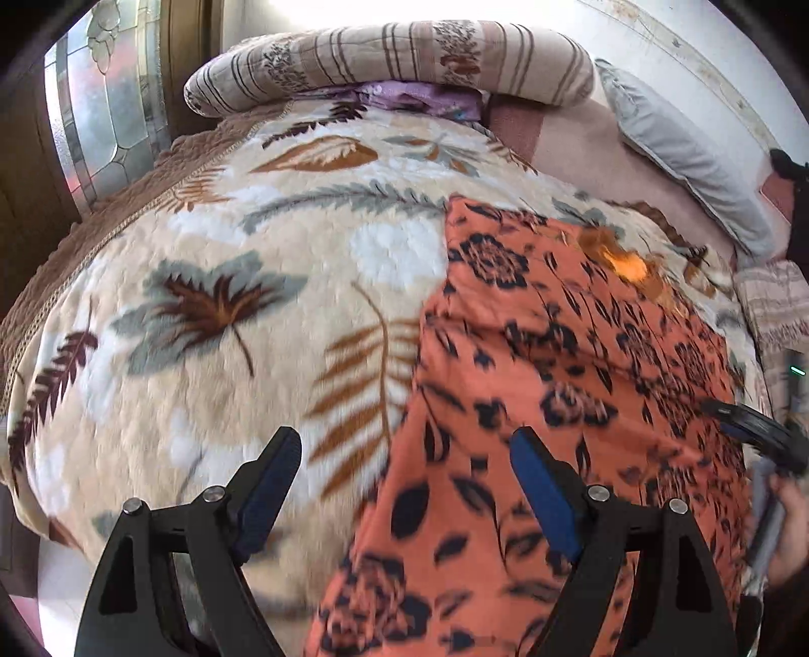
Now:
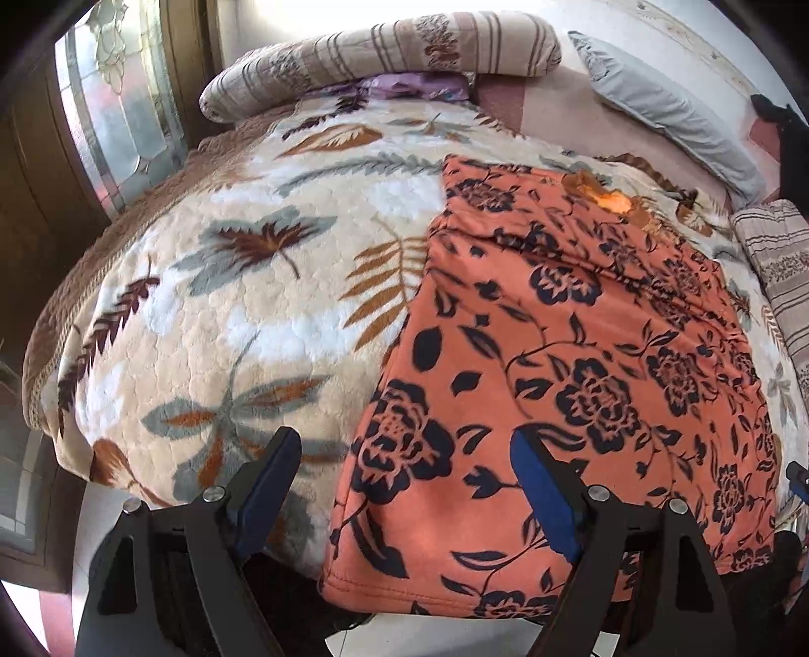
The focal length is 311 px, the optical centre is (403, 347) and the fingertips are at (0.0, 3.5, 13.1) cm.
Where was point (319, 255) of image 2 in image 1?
[280, 340]
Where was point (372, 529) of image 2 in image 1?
out of view
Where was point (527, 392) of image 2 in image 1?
[517, 549]
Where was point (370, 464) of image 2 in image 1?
[340, 634]
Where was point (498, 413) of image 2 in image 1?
[483, 577]
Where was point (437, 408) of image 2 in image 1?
[415, 578]
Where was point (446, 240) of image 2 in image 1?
[444, 335]
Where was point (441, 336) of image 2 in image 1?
[427, 493]
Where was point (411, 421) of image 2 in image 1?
[386, 593]
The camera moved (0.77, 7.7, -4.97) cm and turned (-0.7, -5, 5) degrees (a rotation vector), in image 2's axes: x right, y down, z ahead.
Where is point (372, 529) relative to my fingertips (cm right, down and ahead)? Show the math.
In image 1: out of view, so can't triangulate
Depth: about 14.2 cm
Right of the camera: about -1.6 cm
Down from the camera: about 9.6 cm
Offset = (right, down, depth) - fingertips = (-1.6, 9.6, 14.2) - (0.0, 3.5, 13.1) = (-1.6, 6.1, 1.1) cm
Between the fingers? no
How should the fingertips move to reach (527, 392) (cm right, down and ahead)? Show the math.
In image 1: (517, 549)
Lens distortion: too large to triangulate
Depth: about 18.2 cm
Right of the camera: about 7.7 cm
Down from the camera: about 2.8 cm
Offset = (right, down, depth) - fingertips = (7.7, 2.8, 18.2) - (0.0, 3.5, 13.1) = (7.7, -0.7, 5.1) cm
Between the fingers? no
